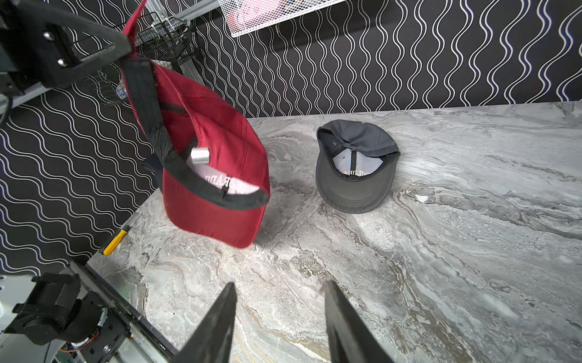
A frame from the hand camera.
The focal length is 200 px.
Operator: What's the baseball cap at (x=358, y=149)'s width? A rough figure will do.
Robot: 7 inches
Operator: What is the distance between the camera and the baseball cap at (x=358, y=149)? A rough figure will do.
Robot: 20 inches
